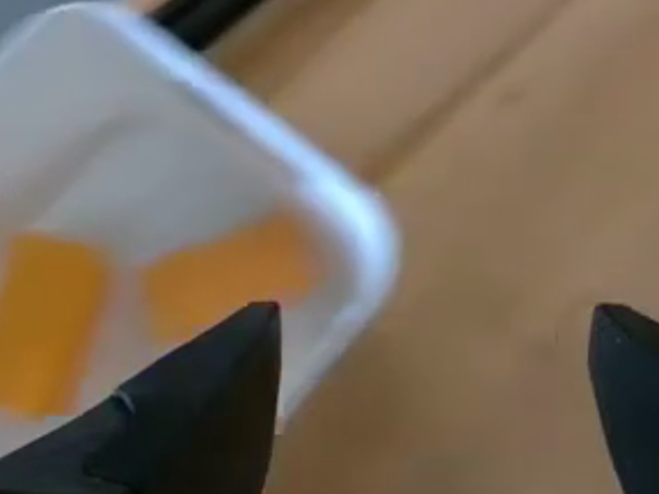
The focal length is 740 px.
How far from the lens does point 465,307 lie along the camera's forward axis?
29.1 cm

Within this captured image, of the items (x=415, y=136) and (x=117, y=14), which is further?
(x=415, y=136)

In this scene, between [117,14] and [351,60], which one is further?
[351,60]

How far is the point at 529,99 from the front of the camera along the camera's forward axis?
0.309 m

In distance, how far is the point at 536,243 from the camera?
29.5 centimetres

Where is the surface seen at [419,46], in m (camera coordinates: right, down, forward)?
(0.040, -0.087, 0.317)

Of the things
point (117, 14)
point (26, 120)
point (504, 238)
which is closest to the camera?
point (117, 14)

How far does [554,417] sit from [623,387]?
198 millimetres

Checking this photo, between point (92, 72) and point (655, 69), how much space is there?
0.231 metres

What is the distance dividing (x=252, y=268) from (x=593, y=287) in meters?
0.134

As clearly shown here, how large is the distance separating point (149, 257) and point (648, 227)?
0.202m

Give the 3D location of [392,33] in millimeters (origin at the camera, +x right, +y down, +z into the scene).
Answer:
(28, -94, 319)

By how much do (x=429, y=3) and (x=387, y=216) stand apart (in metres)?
0.100

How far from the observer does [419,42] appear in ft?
1.043

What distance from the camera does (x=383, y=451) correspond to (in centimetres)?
28.0

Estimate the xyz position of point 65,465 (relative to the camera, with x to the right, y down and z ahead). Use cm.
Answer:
(-2.1, 1.8, 6.3)

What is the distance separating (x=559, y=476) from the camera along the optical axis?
0.902 feet

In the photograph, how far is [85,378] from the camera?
290 mm

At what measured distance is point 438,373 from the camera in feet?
0.937

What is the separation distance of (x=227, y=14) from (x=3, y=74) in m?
0.104

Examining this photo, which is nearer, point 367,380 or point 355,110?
point 367,380

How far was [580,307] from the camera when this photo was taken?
289 millimetres

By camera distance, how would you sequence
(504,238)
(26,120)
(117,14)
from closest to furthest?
(117,14), (26,120), (504,238)
